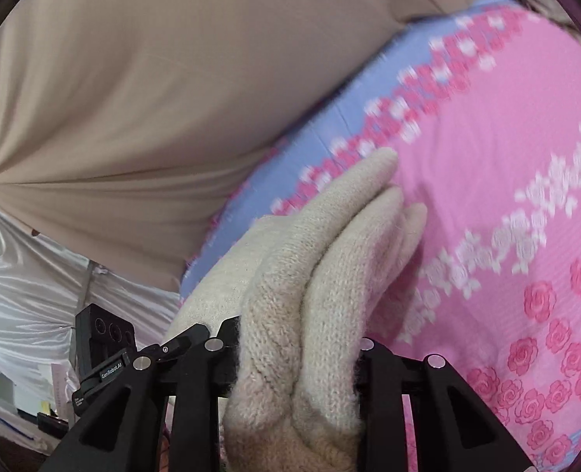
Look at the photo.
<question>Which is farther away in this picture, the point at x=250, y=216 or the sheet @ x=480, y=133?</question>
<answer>the point at x=250, y=216</answer>
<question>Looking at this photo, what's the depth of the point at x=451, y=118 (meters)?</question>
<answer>around 0.241 m</answer>
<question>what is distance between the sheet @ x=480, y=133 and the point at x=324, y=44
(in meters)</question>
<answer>around 0.329 m</answer>
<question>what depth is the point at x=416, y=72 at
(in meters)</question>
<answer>around 0.296 m</answer>
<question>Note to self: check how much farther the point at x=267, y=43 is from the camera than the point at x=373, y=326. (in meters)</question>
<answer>around 0.078 m</answer>
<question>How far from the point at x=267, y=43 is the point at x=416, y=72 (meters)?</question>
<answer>around 0.269 m</answer>
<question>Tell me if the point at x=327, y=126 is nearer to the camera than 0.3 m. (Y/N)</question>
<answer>N</answer>
